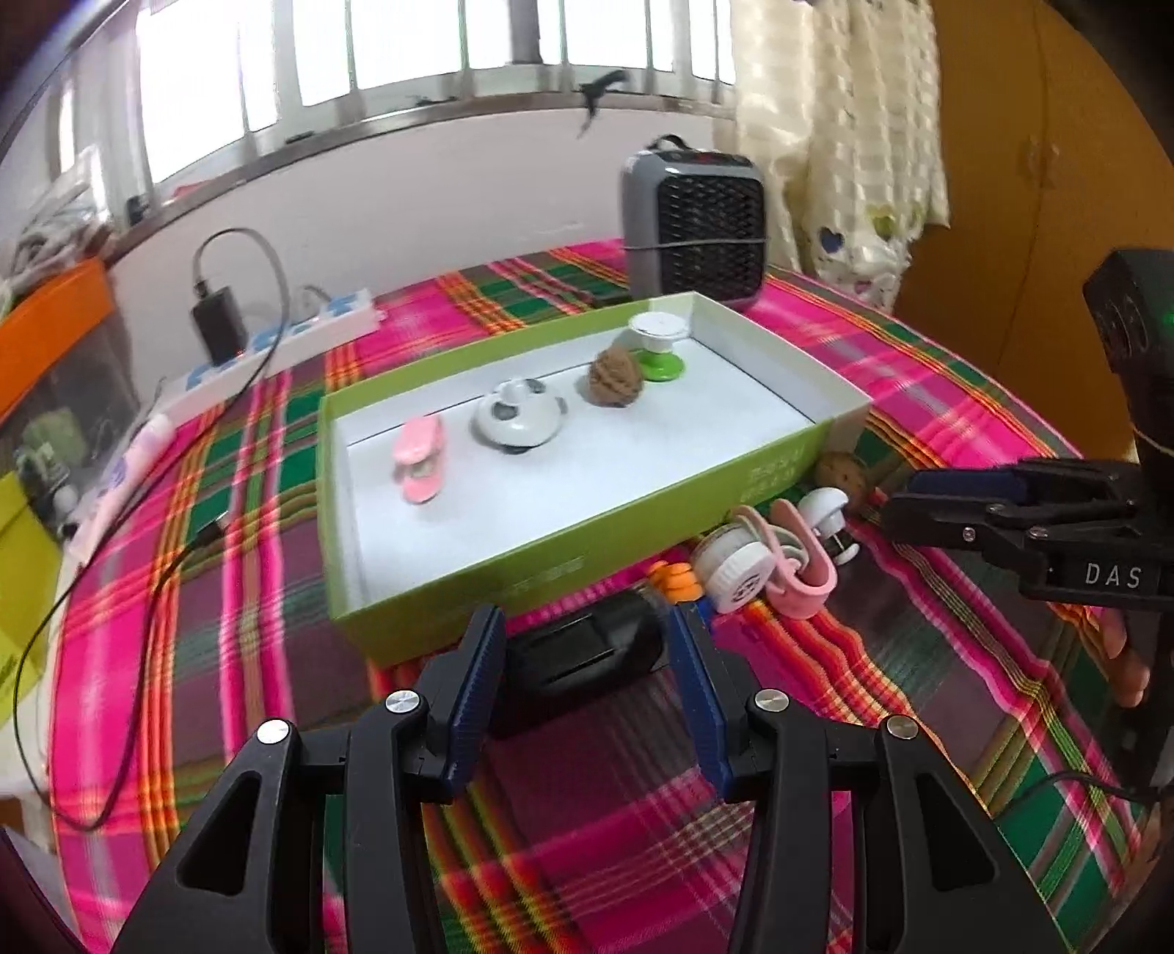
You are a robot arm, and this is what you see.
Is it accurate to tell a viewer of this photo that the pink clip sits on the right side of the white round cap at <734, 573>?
no
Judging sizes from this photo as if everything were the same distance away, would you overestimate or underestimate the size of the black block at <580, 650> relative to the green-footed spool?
overestimate
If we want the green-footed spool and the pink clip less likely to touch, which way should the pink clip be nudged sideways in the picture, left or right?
left
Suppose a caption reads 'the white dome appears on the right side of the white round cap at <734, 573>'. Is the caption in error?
yes
